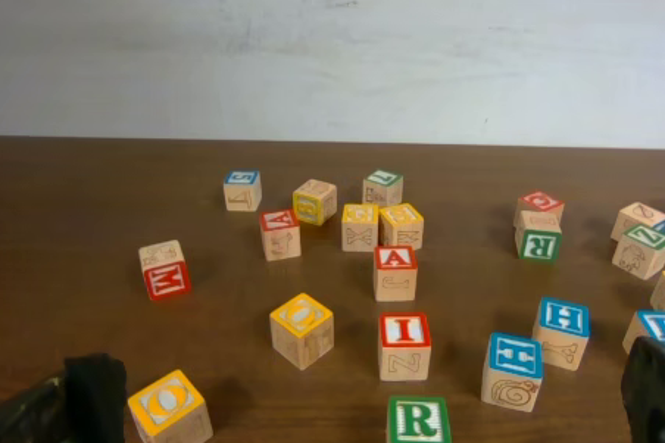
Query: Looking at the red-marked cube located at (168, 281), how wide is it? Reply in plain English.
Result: The true width of the red-marked cube located at (168, 281) is 3.0 centimeters.
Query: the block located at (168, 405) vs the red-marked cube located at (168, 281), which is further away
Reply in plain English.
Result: Looking at the block located at (168, 405) and the red-marked cube located at (168, 281), the one further back is the red-marked cube.
